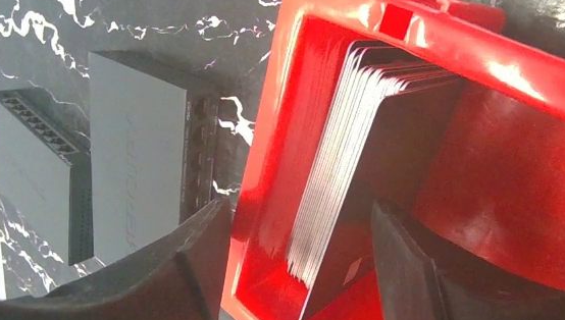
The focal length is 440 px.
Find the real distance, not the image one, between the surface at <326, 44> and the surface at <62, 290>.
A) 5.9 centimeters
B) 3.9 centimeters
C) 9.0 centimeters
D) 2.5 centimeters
C
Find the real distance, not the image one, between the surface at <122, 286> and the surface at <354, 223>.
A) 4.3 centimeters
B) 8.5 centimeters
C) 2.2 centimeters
B
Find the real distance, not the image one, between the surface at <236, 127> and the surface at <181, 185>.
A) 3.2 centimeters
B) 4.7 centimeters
B
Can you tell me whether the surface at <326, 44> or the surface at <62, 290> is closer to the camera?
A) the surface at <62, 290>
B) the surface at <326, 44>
A
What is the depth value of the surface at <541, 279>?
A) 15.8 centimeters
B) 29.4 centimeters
A
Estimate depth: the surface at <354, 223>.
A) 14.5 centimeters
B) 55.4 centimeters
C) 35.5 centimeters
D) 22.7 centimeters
A
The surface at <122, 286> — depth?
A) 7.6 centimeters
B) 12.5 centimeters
A
